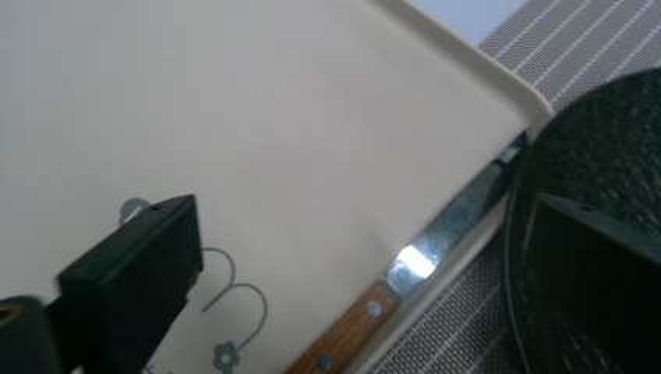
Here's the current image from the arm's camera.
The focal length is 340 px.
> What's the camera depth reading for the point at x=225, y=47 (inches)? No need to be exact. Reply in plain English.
It's about 8 inches away.
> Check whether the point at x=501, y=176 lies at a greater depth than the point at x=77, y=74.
No
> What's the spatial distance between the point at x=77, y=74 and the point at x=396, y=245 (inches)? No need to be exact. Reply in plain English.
Roughly 8 inches in a straight line.
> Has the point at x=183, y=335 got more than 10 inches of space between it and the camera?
No
